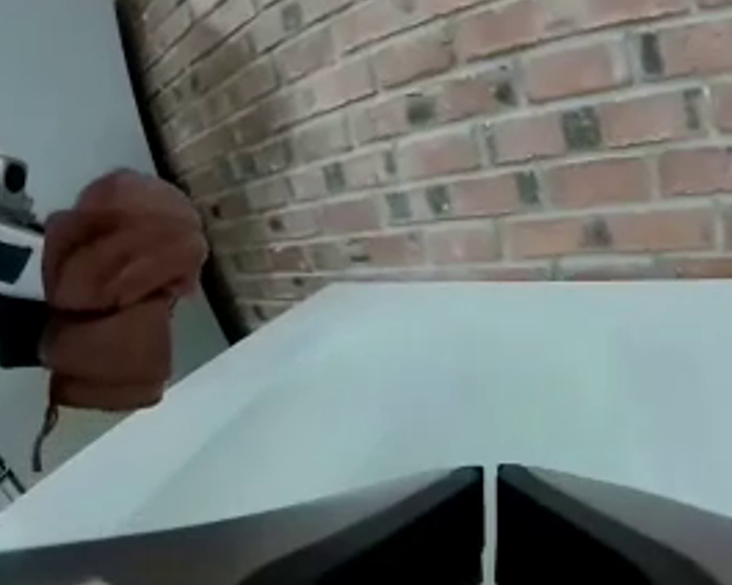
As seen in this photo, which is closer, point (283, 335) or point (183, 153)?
point (283, 335)

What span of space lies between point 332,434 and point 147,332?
18.0 centimetres

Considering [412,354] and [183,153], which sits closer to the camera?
[412,354]

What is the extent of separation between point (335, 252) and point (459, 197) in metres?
0.26

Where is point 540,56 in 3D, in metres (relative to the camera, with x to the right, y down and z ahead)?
(0.162, -0.240, 0.355)

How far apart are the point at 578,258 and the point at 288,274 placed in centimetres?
54.0

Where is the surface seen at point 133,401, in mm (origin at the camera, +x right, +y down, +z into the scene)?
(-131, 60, 233)

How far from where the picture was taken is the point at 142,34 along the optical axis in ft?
2.68

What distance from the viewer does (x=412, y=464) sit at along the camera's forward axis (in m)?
0.28

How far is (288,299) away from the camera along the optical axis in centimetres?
84.8

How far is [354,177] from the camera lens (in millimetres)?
592

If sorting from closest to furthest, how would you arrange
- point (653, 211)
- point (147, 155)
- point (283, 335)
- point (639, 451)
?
point (639, 451) → point (653, 211) → point (283, 335) → point (147, 155)

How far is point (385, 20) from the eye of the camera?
0.45m

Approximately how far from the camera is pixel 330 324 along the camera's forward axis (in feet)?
1.88

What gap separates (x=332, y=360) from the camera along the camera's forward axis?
0.47m

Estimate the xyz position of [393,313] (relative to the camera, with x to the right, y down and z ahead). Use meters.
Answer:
(0.034, 0.026, 0.534)

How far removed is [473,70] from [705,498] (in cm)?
44.2

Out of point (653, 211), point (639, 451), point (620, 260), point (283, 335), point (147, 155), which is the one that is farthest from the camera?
point (147, 155)

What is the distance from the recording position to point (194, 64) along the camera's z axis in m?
0.73

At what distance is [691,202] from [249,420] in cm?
49.0

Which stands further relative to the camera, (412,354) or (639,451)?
(412,354)

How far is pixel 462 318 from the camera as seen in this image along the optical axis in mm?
453

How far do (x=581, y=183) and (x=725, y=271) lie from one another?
0.18m
